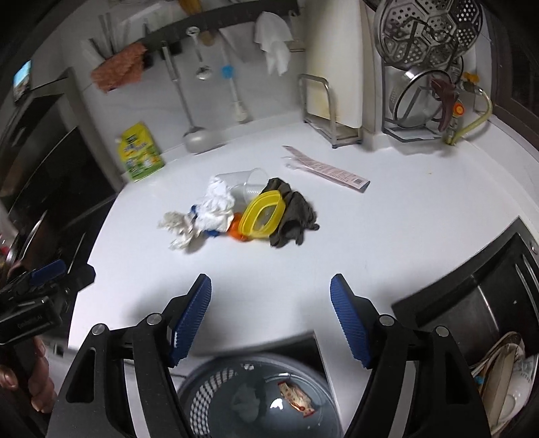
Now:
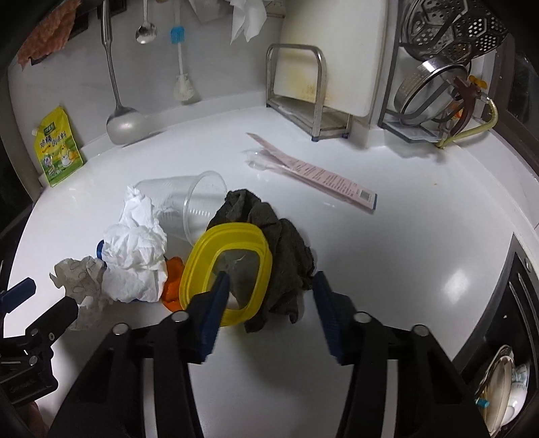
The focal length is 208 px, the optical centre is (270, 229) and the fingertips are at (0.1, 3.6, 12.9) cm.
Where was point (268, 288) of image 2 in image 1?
[281, 220]
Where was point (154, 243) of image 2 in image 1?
[227, 202]
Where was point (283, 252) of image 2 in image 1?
[291, 204]
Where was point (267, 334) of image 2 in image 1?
[286, 251]
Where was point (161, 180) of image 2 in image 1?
[228, 173]
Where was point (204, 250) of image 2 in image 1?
[254, 207]
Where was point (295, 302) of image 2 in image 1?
[298, 232]
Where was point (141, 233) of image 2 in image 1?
[220, 198]
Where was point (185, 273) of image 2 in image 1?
[243, 218]
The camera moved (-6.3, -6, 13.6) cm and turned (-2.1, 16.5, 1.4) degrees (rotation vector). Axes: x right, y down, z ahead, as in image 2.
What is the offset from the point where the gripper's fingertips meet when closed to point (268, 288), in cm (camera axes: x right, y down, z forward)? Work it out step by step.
Same point in image 1: (281, 220)
Lens distortion: small
With the camera's turn undone = (281, 220) rotated by (2.1, -16.5, -1.4) degrees = (220, 212)
Disparity in y = 212 - 288 = -76 px
Pixels from centre = 212 - 229 = -17 px
Depth = (focal length * move down - pixels from centre * move ahead) / disparity = (208 * (-6) - (-17) * 13.6) / (-76) = (-1248 - (-231.2)) / (-76) = -1016.8 / (-76) = 13.4 cm
Right of the camera = (x - centre x) * depth / focal length = (268 - 270) * 13.4 / 208 = -0.1 cm
Down from the camera = (y - centre y) * depth / focal length = (288 - 229) * 13.4 / 208 = 3.8 cm
Offset = (right, down, depth) - fingertips = (-0.1, 3.8, 13.4) - (0.1, 3.6, 12.9) = (-0.2, 0.2, 0.5) cm
Between the fingers? yes
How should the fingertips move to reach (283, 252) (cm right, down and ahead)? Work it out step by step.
Same point in image 1: (291, 204)
Lens distortion: small
With the camera's turn undone = (291, 204) rotated by (2.1, -16.5, -1.4) degrees = (230, 196)
Disparity in y = 196 - 252 = -56 px
Pixels from centre = 196 - 229 = -33 px
Depth = (focal length * move down - pixels from centre * move ahead) / disparity = (208 * (-6) - (-33) * 13.6) / (-56) = (-1248 - (-448.8)) / (-56) = -799.2 / (-56) = 14.3 cm
Right of the camera = (x - centre x) * depth / focal length = (283 - 270) * 14.3 / 208 = 0.9 cm
Down from the camera = (y - centre y) * depth / focal length = (252 - 229) * 14.3 / 208 = 1.6 cm
Offset = (right, down, depth) - fingertips = (0.9, 1.6, 14.3) - (0.1, 3.6, 12.9) = (0.8, -2.0, 1.4) cm
Between the fingers? no
